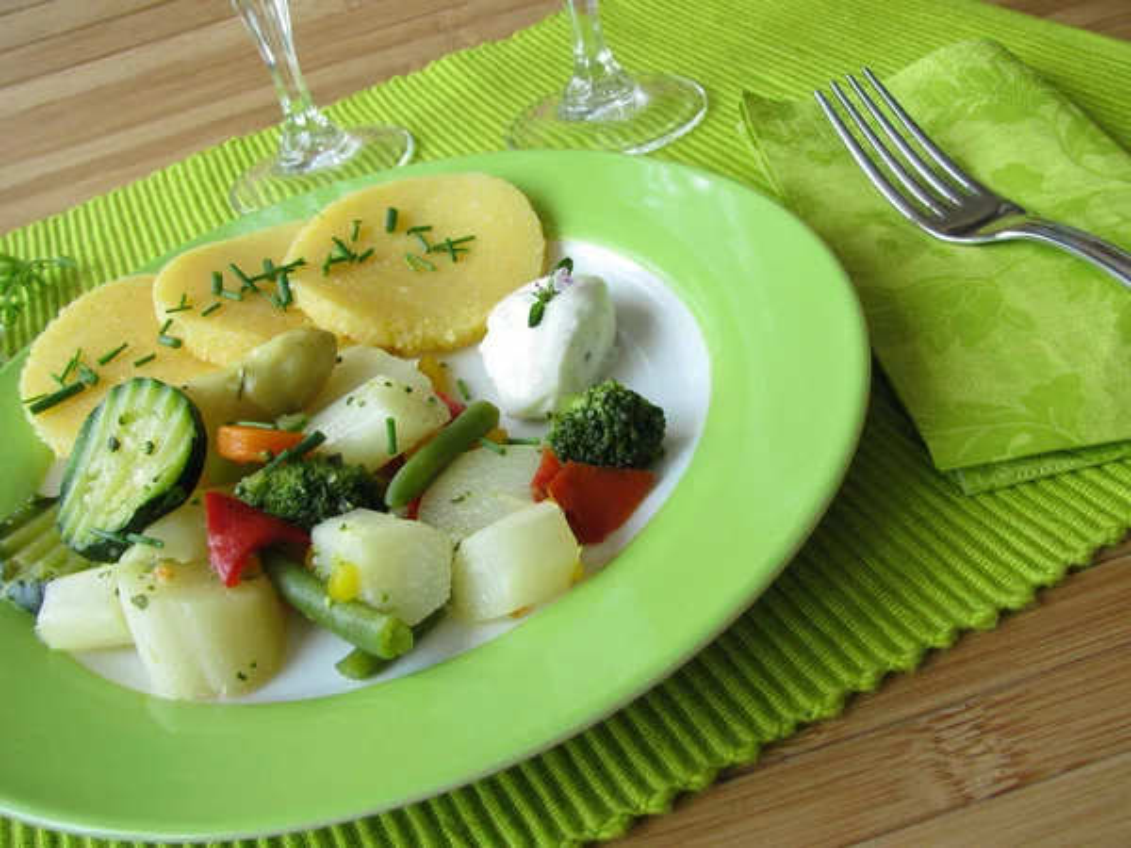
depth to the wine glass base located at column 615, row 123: 24.3 inches
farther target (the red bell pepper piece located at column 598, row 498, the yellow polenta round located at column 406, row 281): the yellow polenta round
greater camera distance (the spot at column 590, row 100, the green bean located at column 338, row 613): the spot at column 590, row 100
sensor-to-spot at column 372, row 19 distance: 30.6 inches
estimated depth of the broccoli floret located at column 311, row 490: 17.0 inches
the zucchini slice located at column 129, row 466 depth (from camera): 17.6 inches
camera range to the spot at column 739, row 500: 16.2 inches
